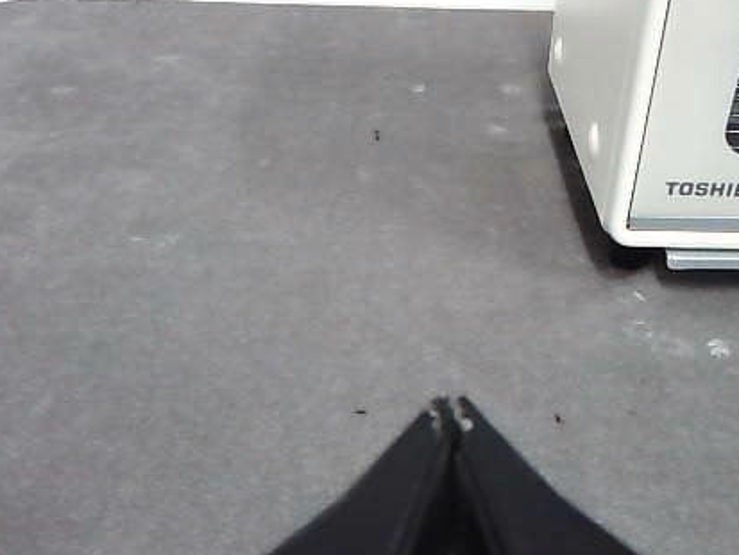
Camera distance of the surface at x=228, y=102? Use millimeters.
About 554 mm

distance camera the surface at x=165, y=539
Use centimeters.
About 26.3 cm

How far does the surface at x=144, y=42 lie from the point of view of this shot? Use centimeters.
About 65.8 cm

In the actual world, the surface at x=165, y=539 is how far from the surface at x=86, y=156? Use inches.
About 11.4 in

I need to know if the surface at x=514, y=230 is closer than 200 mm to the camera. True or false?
False

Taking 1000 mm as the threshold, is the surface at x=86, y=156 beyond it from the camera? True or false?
False

